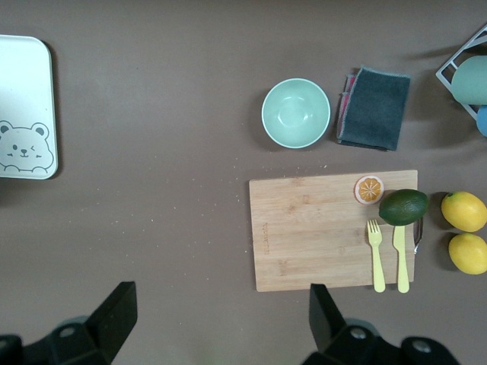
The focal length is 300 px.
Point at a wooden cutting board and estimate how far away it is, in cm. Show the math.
Location: (308, 220)
Endpoints: (332, 174), (340, 286)
Apparent size = sqrt((340 - 332)^2 + (286 - 174)^2) = 112 px
Actual size: about 23.6 cm
Distance = focal length * actual size / apparent size = 300 * 23.6 / 112 = 63.2 cm
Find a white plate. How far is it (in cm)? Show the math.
Location: (27, 125)
Endpoints: (28, 37), (28, 178)
Apparent size = 178 - 37 = 141 px
Actual size: about 26.8 cm
Distance = focal length * actual size / apparent size = 300 * 26.8 / 141 = 57.0 cm
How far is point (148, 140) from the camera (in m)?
0.579
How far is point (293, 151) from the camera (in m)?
0.577
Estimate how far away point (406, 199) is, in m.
0.518
